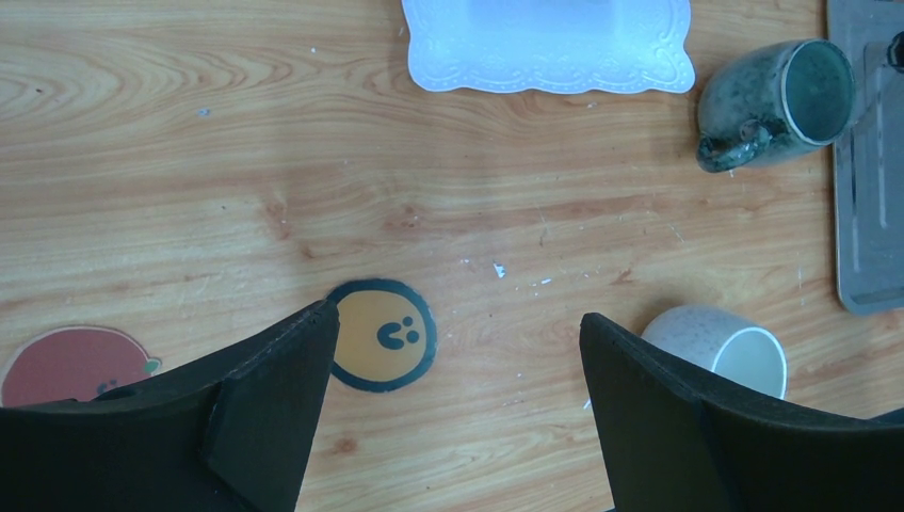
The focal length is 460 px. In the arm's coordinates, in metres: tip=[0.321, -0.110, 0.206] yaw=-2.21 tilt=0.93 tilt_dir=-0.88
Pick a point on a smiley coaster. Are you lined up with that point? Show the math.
Smiley coaster: at (387, 328)
Where the gripper would land if lowered vertically: (379, 290)
Offset right in the image ≈ 0.007 m
Offset up in the image ≈ -0.027 m
Image right, in the arm's axes = (cos(yaw), sin(yaw)) = (cos(-2.21), sin(-2.21)) = (-0.597, -0.803)
Image up, in the arm's axes = (-sin(yaw), cos(yaw)) = (0.803, -0.597)
Move = offset right × image right + offset up × image up = 0.007 × (-0.597, -0.803) + (-0.027) × (0.803, -0.597) = (-0.026, 0.010) m
Goal = tip + move = (0.321, -0.110) + (-0.026, 0.010) = (0.295, -0.100) m
Length of the move = √((-0.026)² + 0.010²) = 0.028 m
Lined up (within 0.02 m)? 0.028 ≥ 0.02, so no
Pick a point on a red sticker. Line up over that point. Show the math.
Red sticker: at (77, 362)
Where the gripper would land if lowered vertically: (379, 290)
Offset right in the image ≈ -0.184 m
Offset up in the image ≈ -0.044 m
Image right, in the arm's axes = (cos(yaw), sin(yaw)) = (cos(-2.21), sin(-2.21)) = (-0.597, -0.803)
Image up, in the arm's axes = (-sin(yaw), cos(yaw)) = (0.803, -0.597)
Move = offset right × image right + offset up × image up = -0.184 × (-0.597, -0.803) + (-0.044) × (0.803, -0.597) = (0.075, 0.174) m
Goal = tip + move = (0.321, -0.110) + (0.075, 0.174) = (0.396, 0.064) m
Length of the move = √(0.075² + 0.174²) = 0.189 m
Lined up before moving (within 0.02 m)? 0.189 ≥ 0.02, so no
